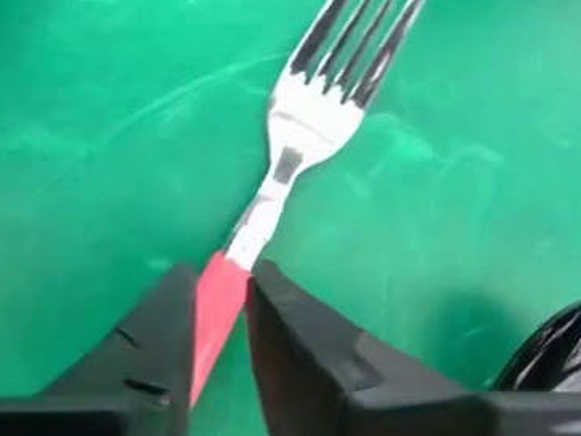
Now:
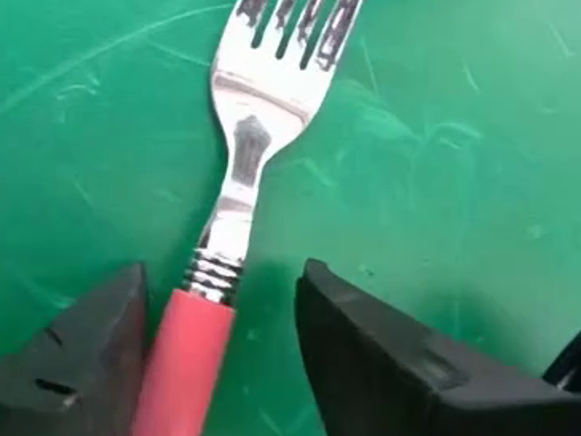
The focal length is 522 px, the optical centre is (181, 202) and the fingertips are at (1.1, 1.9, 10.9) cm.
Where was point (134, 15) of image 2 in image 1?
[222, 59]
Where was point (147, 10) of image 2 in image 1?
[231, 56]
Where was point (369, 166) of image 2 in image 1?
[396, 181]
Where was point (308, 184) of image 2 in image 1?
[346, 192]
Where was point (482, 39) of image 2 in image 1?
[511, 79]
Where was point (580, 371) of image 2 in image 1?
[535, 367]
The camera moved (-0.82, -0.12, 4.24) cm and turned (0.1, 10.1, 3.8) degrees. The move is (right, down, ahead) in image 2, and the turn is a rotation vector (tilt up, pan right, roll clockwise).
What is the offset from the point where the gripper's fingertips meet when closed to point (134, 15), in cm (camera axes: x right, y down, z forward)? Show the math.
In image 1: (222, 59)
Lens distortion: small
Without the rotation = (222, 59) rotated by (-0.1, -10.1, -3.8) degrees = (120, 60)
Disparity in y = 60 − 15 = 45 px
Pixels from centre = 60 − 202 = -142 px
Depth = (focal length × move down − pixels from centre × move ahead) / disparity = (522 × (-0.12) − (-142) × 4.24) / 45 = (-62.64 − (-602.08)) / 45 = 539.44 / 45 = 12.0 cm
Right of the camera = (x − centre x) × depth / focal length = (134 − 181) × 12.0 / 522 = -1.1 cm
Down from the camera = (y − centre y) × depth / focal length = (15 − 202) × 12.0 / 522 = -4.3 cm
Offset = (right, down, depth) − fingertips = (-1.1, -4.3, 12.0) − (1.1, 1.9, 10.9) = (-2.2, -6.2, 1.1) cm
Between the fingers? no
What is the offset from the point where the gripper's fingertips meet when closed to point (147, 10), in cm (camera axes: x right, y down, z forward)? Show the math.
In image 1: (231, 56)
Lens distortion: small
Without the rotation = (231, 56) rotated by (-0.1, -10.1, -3.8) degrees = (129, 57)
Disparity in y = 57 − 10 = 47 px
Pixels from centre = 57 − 202 = -145 px
Depth = (focal length × move down − pixels from centre × move ahead) / disparity = (522 × (-0.12) − (-145) × 4.24) / 47 = (-62.64 − (-614.8)) / 47 = 552.16 / 47 = 11.7 cm
Right of the camera = (x − centre x) × depth / focal length = (147 − 181) × 11.7 / 522 = -0.8 cm
Down from the camera = (y − centre y) × depth / focal length = (10 − 202) × 11.7 / 522 = -4.3 cm
Offset = (right, down, depth) − fingertips = (-0.8, -4.3, 11.7) − (1.1, 1.9, 10.9) = (-1.9, -6.2, 0.8) cm
Between the fingers? no
